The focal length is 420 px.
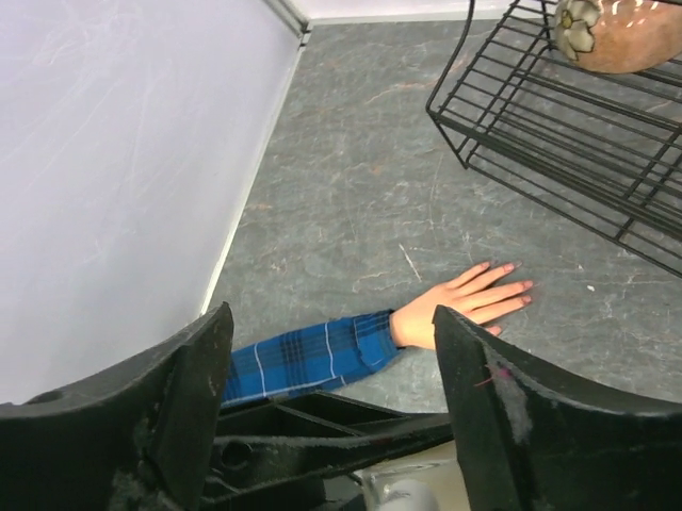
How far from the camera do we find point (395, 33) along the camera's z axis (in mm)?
718

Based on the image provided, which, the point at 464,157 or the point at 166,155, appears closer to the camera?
the point at 464,157

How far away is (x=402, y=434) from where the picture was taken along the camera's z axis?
14.1 cm

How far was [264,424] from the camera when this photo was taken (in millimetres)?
170

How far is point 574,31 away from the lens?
38.2 centimetres

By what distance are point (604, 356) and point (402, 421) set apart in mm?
422

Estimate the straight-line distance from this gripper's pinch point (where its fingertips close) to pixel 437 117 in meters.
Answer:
0.375

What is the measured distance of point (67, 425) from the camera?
58mm

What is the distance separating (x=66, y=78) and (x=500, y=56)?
63.0 cm

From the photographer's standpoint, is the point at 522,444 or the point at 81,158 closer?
the point at 522,444

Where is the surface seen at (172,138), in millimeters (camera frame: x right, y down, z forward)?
(-299, -210, 742)

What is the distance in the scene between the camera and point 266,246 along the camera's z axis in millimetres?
774

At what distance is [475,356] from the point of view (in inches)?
4.06

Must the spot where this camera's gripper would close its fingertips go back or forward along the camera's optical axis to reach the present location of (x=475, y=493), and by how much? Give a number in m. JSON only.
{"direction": "back", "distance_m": 0.044}

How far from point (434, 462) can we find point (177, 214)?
2.488ft

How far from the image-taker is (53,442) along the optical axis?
2.17 inches

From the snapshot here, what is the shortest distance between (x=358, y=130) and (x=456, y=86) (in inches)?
10.35

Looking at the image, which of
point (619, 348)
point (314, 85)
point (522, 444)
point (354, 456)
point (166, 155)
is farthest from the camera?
point (314, 85)

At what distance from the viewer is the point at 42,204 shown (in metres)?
0.611

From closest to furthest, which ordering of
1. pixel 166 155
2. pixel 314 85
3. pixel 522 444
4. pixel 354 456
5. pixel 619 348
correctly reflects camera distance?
1. pixel 522 444
2. pixel 354 456
3. pixel 619 348
4. pixel 166 155
5. pixel 314 85

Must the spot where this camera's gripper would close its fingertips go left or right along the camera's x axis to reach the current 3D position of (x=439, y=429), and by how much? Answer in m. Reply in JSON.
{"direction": "right", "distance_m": 0.036}

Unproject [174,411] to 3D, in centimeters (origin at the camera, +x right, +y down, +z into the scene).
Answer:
(-3.8, 3.5, 9.4)

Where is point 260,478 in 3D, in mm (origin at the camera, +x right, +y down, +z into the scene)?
(-25, 72, 134)

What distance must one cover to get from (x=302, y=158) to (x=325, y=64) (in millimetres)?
190

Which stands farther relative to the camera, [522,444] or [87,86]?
[87,86]

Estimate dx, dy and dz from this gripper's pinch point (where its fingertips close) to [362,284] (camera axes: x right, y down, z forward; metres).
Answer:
(0.039, 0.023, 0.501)

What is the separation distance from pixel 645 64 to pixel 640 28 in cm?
3.6
